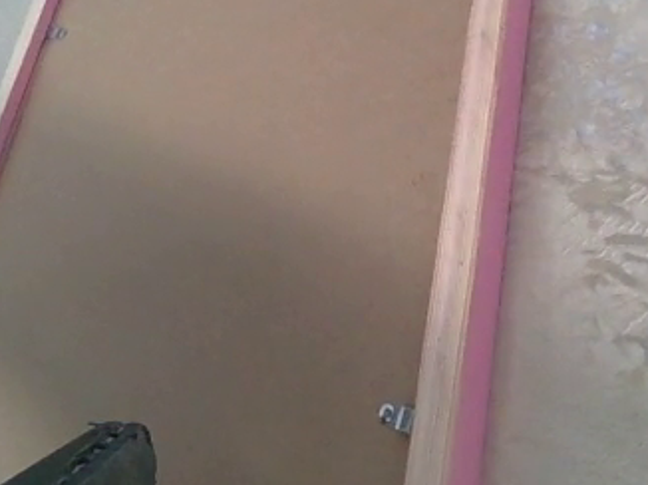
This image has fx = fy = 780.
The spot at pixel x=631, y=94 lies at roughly 255 mm from the camera.
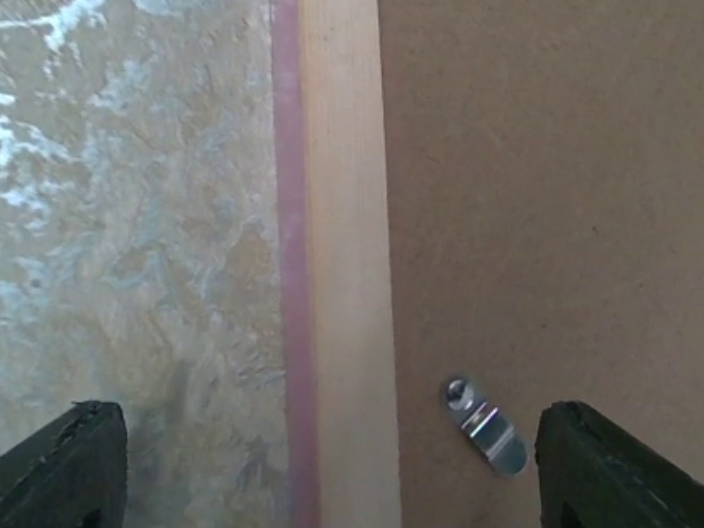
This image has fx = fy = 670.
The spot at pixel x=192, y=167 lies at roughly 124 mm from the camera.
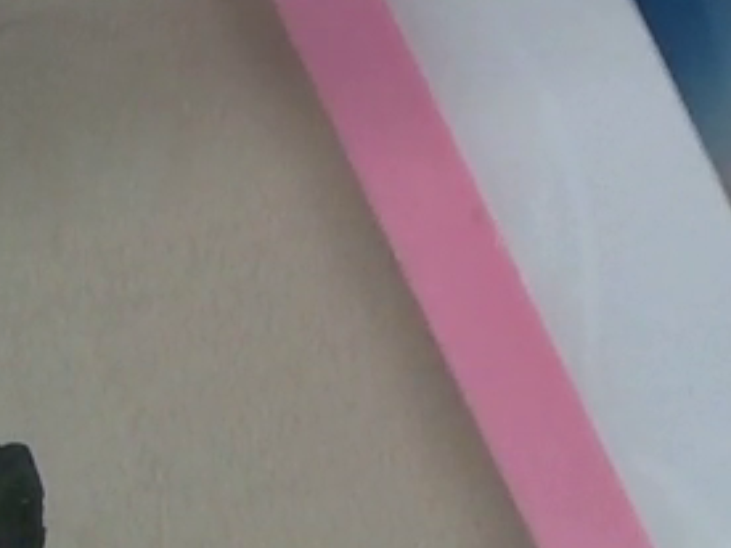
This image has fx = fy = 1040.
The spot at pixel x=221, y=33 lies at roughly 221 mm from the camera.
